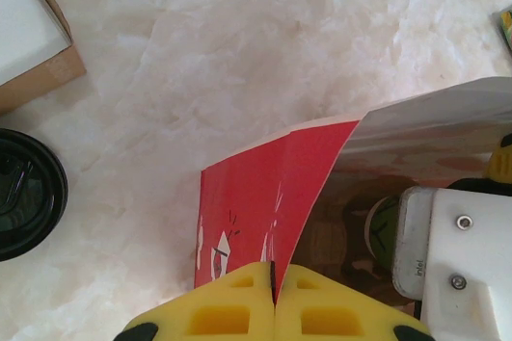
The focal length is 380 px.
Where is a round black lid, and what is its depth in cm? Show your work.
Location: (10, 191)
Edges: (19, 132), (19, 255)
Apparent span = 255 − 132 = 123 px
Actual span ≈ 8.4 cm
Depth = focal length × actual span / apparent span = 380 × 8.4 / 123 = 26.0 cm
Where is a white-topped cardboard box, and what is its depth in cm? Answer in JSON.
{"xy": [5, 26], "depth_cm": 25.6}
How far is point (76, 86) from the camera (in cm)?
30.5
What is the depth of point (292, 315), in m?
0.07
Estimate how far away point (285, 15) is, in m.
0.37
